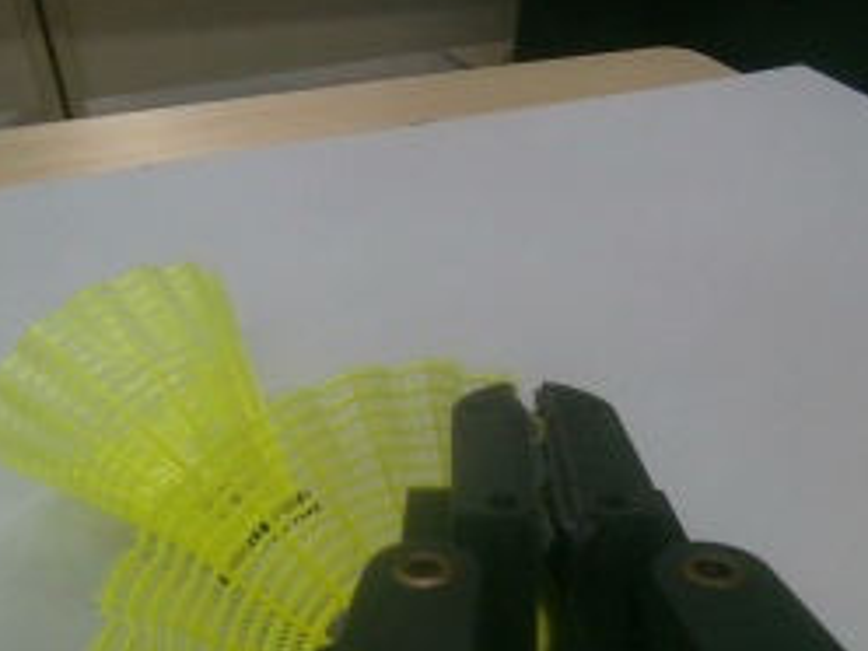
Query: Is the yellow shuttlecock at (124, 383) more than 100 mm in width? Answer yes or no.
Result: No
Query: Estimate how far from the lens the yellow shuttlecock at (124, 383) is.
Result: Roughly 15.5 cm.
